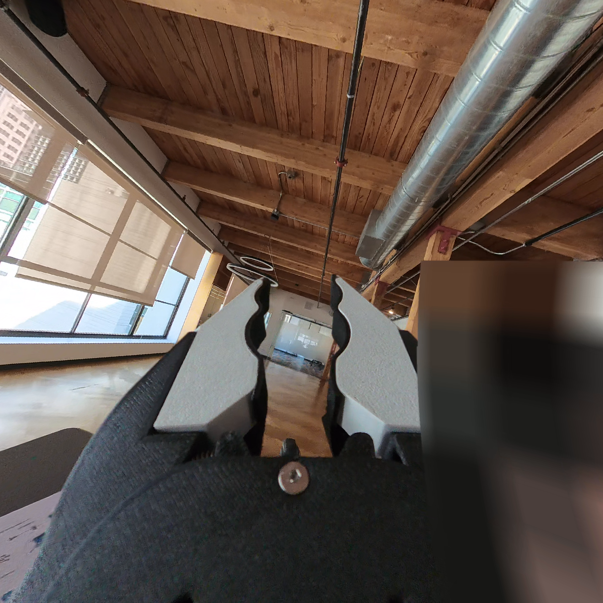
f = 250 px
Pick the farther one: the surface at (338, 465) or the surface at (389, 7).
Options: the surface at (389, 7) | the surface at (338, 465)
the surface at (389, 7)
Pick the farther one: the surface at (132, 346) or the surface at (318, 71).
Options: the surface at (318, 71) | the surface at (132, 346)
the surface at (132, 346)
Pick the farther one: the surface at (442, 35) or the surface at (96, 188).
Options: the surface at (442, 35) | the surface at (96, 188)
the surface at (96, 188)
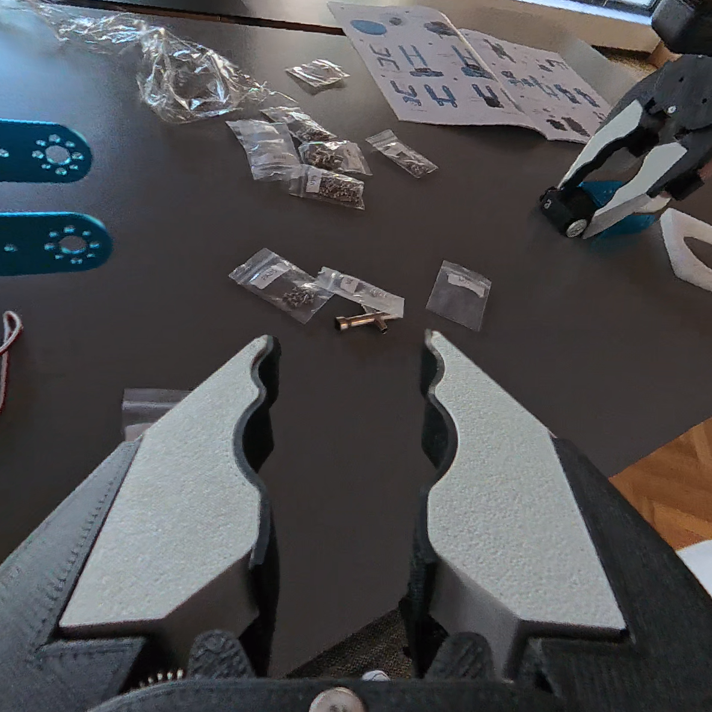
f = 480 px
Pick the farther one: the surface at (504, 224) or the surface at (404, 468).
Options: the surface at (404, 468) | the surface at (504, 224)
the surface at (504, 224)
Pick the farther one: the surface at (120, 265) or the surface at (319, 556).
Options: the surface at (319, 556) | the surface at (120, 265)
the surface at (120, 265)
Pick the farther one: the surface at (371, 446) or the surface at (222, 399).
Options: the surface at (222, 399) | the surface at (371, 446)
the surface at (371, 446)
